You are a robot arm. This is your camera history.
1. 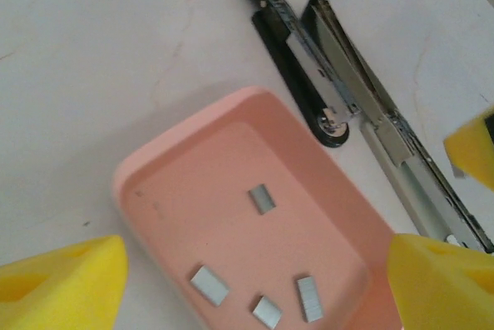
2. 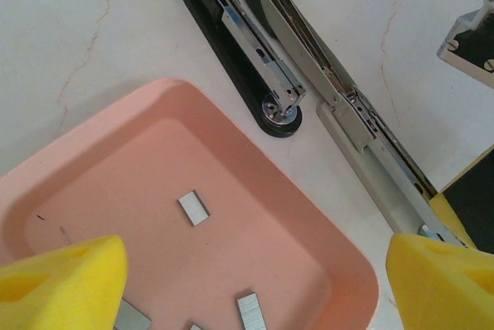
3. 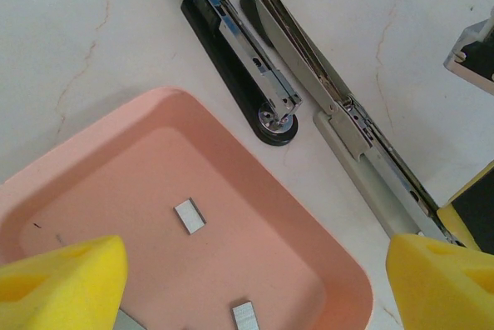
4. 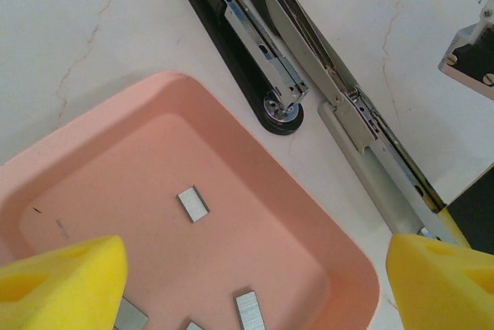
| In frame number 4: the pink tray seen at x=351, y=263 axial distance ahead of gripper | 6.9 cm. |
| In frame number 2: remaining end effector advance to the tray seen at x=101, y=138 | 9.9 cm. |
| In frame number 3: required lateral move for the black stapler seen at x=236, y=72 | Left. |
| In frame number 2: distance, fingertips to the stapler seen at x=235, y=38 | 19.5 cm. |
